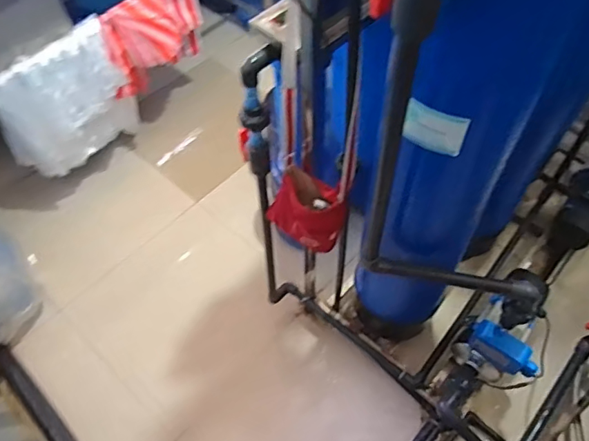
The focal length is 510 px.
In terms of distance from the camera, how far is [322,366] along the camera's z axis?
1.623m

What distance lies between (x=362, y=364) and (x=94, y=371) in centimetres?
82.2

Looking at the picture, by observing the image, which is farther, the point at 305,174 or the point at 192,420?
the point at 192,420

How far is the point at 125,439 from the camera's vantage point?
4.649ft

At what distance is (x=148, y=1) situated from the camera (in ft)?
5.369

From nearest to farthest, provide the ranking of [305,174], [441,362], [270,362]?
[305,174], [441,362], [270,362]

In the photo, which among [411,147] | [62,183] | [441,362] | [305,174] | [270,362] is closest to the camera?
[411,147]

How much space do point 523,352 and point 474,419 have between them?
311 millimetres

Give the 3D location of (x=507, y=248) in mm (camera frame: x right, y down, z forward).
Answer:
(752, 99, 1758)

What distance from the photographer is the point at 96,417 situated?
1441 millimetres

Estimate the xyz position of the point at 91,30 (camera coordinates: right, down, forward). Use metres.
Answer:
(-0.625, -0.587, 1.569)

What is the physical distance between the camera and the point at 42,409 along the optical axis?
4.759 feet

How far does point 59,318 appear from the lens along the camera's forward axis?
1671 millimetres

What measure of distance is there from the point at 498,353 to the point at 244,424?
76.3 cm

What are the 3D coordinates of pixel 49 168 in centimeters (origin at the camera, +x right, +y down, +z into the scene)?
(-78.8, -16.8, 165.1)

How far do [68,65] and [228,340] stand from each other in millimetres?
980

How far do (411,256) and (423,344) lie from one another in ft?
1.676

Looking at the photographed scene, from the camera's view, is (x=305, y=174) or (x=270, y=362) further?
(x=270, y=362)

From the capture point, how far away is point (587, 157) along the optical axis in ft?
5.729

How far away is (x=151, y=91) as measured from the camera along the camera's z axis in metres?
2.158

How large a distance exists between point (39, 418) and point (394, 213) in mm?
1138

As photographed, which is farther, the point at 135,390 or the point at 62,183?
the point at 62,183

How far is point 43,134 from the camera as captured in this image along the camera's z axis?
1591 mm
